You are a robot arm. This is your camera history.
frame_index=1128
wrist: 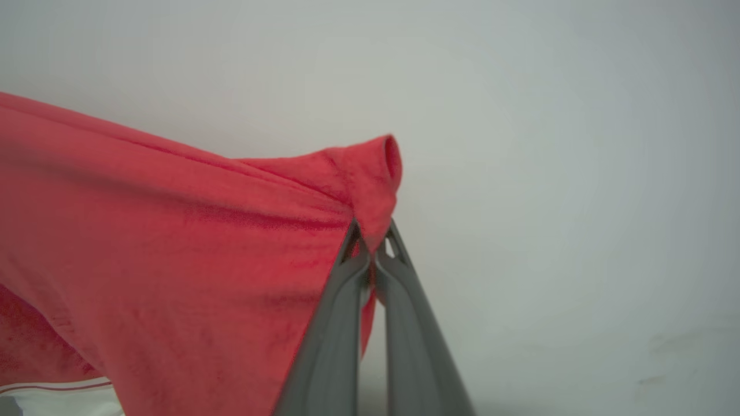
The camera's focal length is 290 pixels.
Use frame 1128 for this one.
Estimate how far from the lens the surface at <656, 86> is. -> 9.1 inches, roughly.
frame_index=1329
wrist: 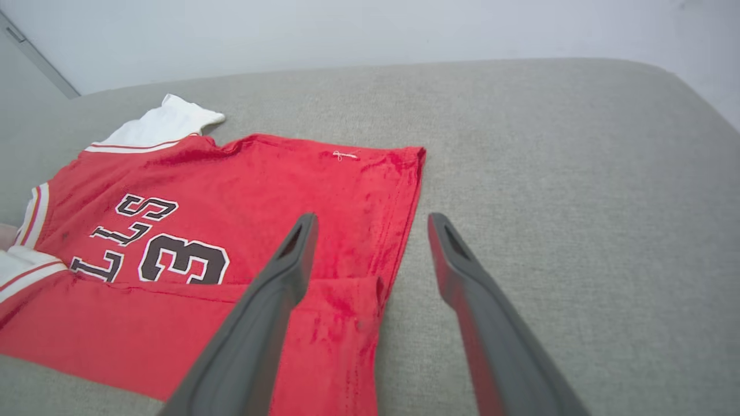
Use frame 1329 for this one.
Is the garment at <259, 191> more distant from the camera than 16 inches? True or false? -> false
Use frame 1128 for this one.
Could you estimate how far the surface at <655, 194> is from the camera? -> Roughly 10.7 inches from the viewpoint.
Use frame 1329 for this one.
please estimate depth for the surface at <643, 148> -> 10.1 inches.
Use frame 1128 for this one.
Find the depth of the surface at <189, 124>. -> The surface at <189, 124> sits about 10.6 inches away.
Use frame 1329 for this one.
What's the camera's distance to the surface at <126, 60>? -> The surface at <126, 60> sits about 26.3 inches away.
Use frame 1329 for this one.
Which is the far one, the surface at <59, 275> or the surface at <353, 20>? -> the surface at <353, 20>
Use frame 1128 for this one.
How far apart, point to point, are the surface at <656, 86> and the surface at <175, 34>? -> Looks like 16.5 inches.
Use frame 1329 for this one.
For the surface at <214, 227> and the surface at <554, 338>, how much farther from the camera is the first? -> The gap is 2.9 inches.
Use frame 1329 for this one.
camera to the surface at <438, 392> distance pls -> That's 6.6 inches.
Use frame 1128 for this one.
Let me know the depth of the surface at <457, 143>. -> Somewhere near 10.4 inches.
